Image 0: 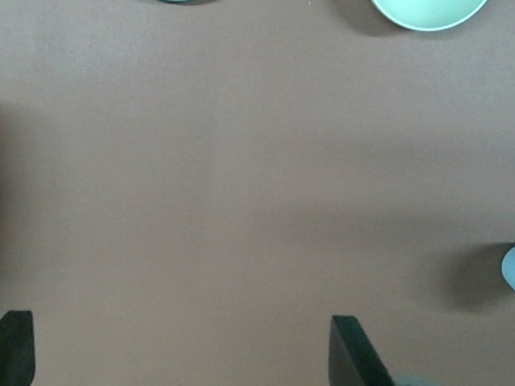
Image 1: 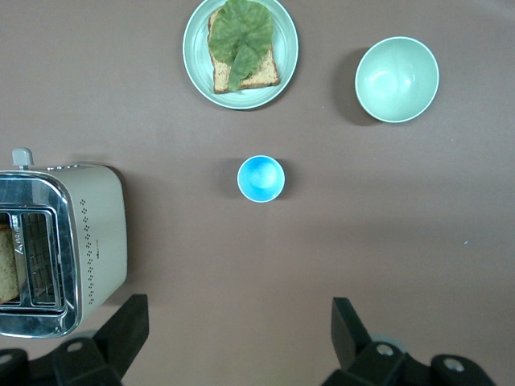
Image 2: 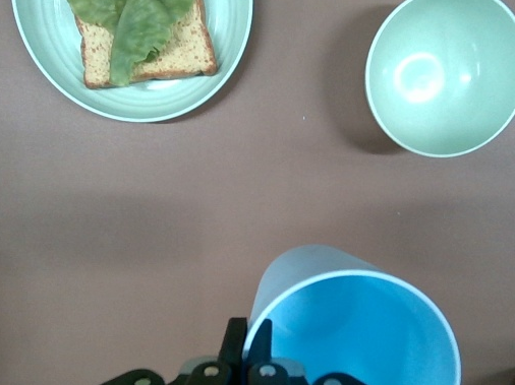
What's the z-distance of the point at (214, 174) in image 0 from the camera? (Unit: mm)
585 mm
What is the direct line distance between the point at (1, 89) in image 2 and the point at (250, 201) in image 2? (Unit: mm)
252 mm
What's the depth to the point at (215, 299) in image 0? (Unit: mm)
621 mm
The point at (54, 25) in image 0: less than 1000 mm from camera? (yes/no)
yes
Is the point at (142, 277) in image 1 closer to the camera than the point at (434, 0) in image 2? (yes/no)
no
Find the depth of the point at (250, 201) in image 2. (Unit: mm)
390 mm
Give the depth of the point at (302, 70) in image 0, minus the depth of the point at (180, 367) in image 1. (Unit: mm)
-99 mm
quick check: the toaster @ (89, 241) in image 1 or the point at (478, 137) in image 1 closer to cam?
the toaster @ (89, 241) in image 1
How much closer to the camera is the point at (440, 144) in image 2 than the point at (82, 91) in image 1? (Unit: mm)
234 mm
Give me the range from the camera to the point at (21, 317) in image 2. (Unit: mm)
414 mm
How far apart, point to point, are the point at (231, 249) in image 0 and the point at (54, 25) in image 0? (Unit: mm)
331 mm
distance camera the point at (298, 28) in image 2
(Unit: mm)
362 mm
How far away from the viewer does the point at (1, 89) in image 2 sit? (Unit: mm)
374 mm
